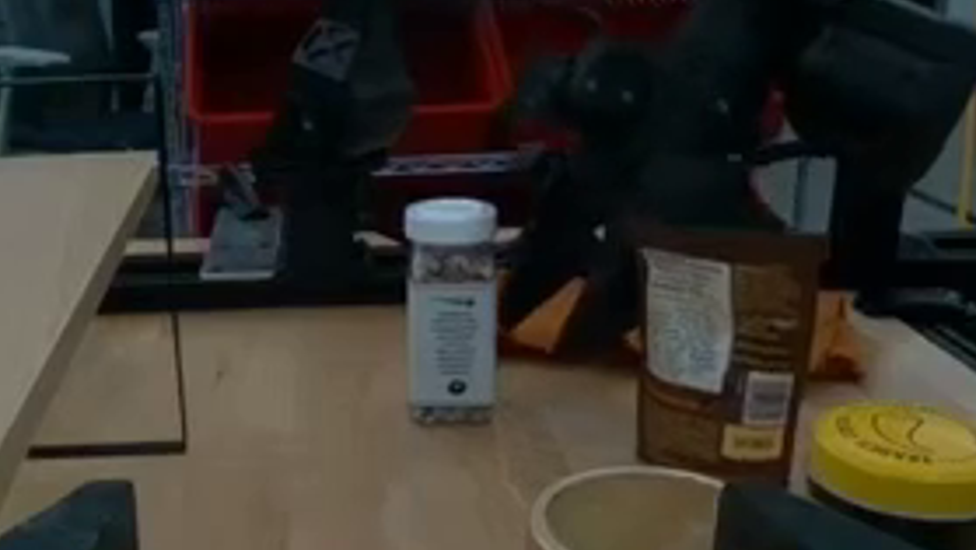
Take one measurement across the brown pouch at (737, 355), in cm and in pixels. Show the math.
Real span: about 5.9 cm
Edge pixels: (644, 352), (805, 358)
Span in the image = sqrt((805 - 644)^2 + (358 - 352)^2) = 161 px
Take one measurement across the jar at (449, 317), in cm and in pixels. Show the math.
Real span: about 11.3 cm
Edge pixels: (449, 201), (449, 422)
Span in the image = 422 - 201 = 221 px
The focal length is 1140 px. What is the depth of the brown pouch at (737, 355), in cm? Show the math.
Depth = focal length * real span / span in the image = 1140 * 5.9 / 161 = 41.8 cm
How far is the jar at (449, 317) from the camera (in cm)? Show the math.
Depth = focal length * real span / span in the image = 1140 * 11.3 / 221 = 58.3 cm
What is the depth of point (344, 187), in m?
0.745
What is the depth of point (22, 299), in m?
0.314
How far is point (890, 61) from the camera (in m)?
0.491
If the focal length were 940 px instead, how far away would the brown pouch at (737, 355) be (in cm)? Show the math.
Depth = focal length * real span / span in the image = 940 * 5.9 / 161 = 34.4 cm
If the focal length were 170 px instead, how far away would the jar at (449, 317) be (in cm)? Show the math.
Depth = focal length * real span / span in the image = 170 * 11.3 / 221 = 8.7 cm
